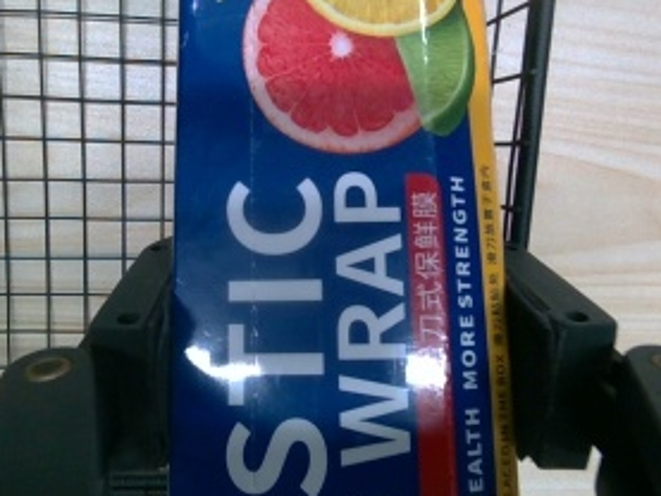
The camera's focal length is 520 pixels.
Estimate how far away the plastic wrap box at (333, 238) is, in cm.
7.5
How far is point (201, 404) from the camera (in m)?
0.07
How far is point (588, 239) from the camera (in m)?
0.19
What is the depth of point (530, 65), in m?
0.10
